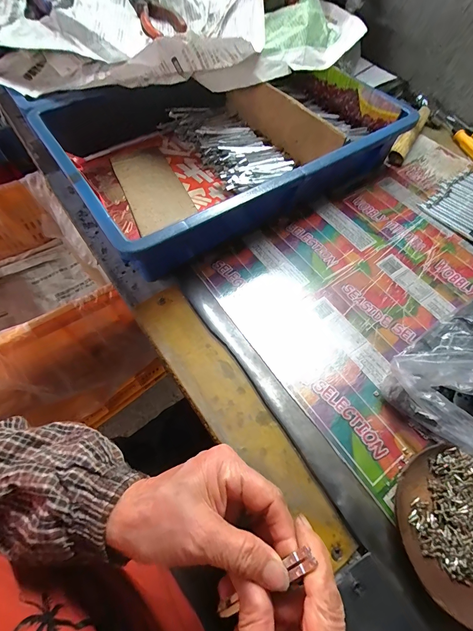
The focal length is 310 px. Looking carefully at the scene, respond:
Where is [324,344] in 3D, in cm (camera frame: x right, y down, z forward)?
(9.0, 3.0, 32.5)

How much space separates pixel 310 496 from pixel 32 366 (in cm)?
46.5

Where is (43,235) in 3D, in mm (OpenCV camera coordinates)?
(-428, -177, 688)

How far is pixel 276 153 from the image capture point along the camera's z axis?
17.70 inches

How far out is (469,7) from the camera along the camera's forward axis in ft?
1.50

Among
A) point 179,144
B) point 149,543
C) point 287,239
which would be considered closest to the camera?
point 149,543

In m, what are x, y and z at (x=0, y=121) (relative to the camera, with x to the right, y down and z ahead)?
(-0.493, -0.404, 0.644)

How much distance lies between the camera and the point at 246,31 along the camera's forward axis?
453mm

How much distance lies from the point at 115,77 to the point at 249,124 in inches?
7.93

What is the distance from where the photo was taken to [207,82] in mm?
431

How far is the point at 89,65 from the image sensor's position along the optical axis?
0.41m

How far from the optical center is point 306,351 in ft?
1.05

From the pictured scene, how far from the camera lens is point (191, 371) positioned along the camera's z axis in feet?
1.00

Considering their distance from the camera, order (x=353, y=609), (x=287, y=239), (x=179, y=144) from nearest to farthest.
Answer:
1. (x=353, y=609)
2. (x=287, y=239)
3. (x=179, y=144)

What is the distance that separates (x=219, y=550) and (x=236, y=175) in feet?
1.31

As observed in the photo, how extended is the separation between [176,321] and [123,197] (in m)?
0.20

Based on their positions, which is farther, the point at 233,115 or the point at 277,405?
the point at 233,115

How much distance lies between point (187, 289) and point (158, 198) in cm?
15.3

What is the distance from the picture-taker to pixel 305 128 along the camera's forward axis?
0.41 m

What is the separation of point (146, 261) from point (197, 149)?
23.6 centimetres

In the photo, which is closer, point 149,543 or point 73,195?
point 149,543

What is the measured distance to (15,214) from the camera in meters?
0.64

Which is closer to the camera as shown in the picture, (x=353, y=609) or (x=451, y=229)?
(x=353, y=609)
